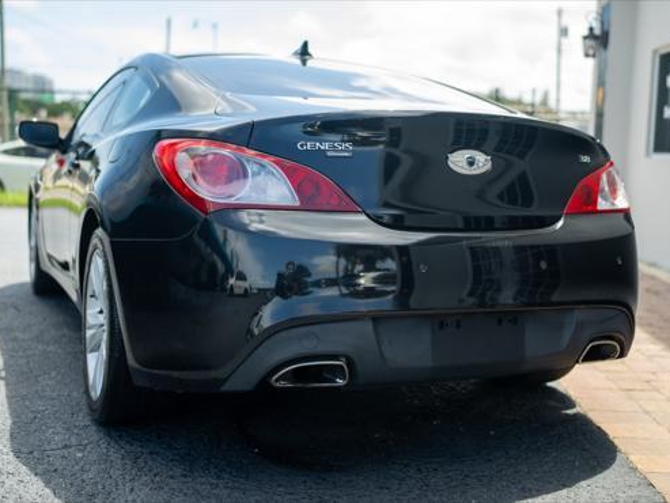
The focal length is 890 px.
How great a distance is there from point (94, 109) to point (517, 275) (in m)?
3.19

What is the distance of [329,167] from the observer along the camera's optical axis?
114 inches

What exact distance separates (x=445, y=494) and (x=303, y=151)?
1.23 m

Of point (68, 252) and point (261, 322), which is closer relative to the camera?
point (261, 322)

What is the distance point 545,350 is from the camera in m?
3.09

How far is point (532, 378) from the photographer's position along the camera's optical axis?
4.10 meters

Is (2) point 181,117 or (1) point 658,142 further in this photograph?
(1) point 658,142

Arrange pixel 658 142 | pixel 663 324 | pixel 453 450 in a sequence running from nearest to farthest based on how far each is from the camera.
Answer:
1. pixel 453 450
2. pixel 663 324
3. pixel 658 142

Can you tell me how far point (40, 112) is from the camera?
28.7m

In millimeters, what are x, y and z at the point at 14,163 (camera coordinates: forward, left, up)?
(17003, 6020, 1647)

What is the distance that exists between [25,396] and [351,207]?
6.35ft

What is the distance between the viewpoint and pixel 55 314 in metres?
5.73

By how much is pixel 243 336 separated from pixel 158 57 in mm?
1961

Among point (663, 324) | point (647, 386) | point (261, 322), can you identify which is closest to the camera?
point (261, 322)

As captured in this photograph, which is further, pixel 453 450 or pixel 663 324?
pixel 663 324

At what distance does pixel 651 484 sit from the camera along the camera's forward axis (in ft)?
10.2

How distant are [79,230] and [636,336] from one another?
3.48 meters

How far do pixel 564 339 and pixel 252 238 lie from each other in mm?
1167

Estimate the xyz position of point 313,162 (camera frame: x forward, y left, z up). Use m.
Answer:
(2.88, 0.07, 0.29)

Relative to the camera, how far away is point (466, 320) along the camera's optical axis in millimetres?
2956

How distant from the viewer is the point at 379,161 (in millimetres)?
2940

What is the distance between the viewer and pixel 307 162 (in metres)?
2.88

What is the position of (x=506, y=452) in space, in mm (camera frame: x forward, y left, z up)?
(3383, -652, -763)
